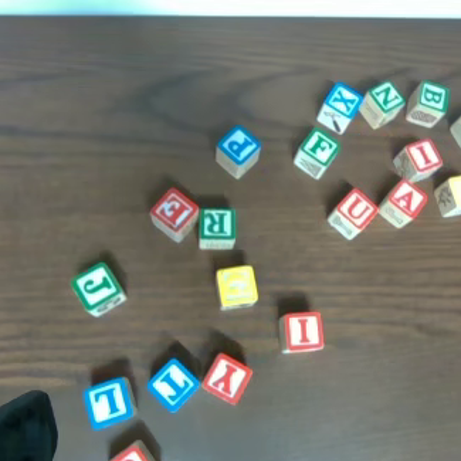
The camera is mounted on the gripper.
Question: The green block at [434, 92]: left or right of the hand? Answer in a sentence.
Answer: In this image, the green block at [434, 92] sits on the gripper's right.

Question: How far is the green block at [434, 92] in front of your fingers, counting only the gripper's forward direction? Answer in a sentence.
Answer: Along where the gripper points, the separation between its tips and the green block at [434, 92] is 16.3 in.

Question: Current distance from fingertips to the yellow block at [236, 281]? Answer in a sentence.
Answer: The distance from the fingertips to the yellow block at [236, 281] is 11.3 in.

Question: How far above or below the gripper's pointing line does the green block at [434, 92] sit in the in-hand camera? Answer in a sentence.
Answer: In the gripper frame, the vertical correction needed to align with the green block at [434, 92] is 0.7 in up.

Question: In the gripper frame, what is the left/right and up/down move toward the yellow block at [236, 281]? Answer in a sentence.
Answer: The alignment correction needed for the yellow block at [236, 281] in the end effector's frame is 1.2 in left and 4.5 in down.

